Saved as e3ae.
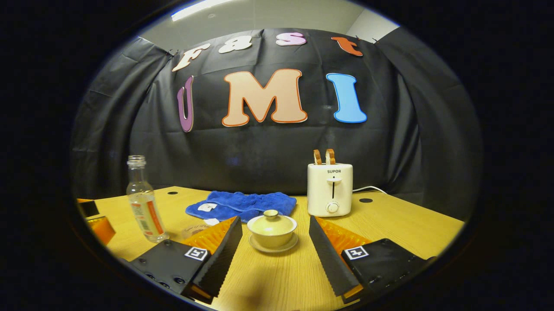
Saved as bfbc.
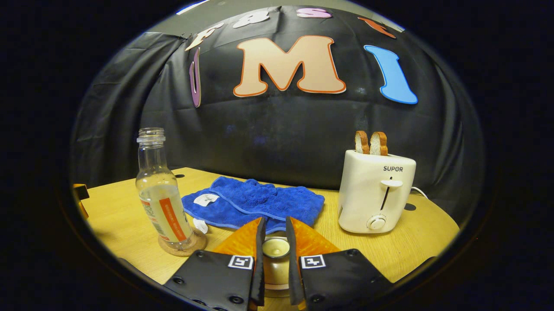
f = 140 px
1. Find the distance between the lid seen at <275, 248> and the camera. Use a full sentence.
In camera coordinates, the lid seen at <275, 248> has a depth of 0.099 metres.
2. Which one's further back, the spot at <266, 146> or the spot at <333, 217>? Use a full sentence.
Looking at the spot at <266, 146> and the spot at <333, 217>, the one further back is the spot at <266, 146>.
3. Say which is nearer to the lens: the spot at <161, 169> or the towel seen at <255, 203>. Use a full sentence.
Between the towel seen at <255, 203> and the spot at <161, 169>, the nearer to the camera turns out to be the spot at <161, 169>.
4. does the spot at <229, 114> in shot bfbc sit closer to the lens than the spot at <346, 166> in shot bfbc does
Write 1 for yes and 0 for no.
0
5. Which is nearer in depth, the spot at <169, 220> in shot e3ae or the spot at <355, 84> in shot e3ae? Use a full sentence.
From the camera's viewpoint, the closer of the spot at <169, 220> in shot e3ae and the spot at <355, 84> in shot e3ae is the spot at <169, 220> in shot e3ae.
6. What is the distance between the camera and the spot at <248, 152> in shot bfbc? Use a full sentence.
Measured from the camera, the spot at <248, 152> in shot bfbc is 0.515 metres away.
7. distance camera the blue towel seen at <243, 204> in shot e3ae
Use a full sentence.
Seen from the camera, the blue towel seen at <243, 204> in shot e3ae lies at a depth of 0.418 metres.
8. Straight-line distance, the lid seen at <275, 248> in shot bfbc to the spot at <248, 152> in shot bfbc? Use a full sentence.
From the lid seen at <275, 248> in shot bfbc to the spot at <248, 152> in shot bfbc it is 0.446 metres.
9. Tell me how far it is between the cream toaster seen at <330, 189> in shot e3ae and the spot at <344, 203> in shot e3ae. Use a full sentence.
The real-world distance between the cream toaster seen at <330, 189> in shot e3ae and the spot at <344, 203> in shot e3ae is approximately 0.067 metres.
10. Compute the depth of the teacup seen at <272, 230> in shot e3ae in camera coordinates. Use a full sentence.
The teacup seen at <272, 230> in shot e3ae lies at roughly 0.204 metres from the camera.
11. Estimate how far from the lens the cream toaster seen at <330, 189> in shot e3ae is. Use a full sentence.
Relative to the camera, the cream toaster seen at <330, 189> in shot e3ae sits at a depth of 0.346 metres.
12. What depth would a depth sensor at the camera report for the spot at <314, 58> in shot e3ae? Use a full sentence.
The depth at the spot at <314, 58> in shot e3ae is 0.546 metres.
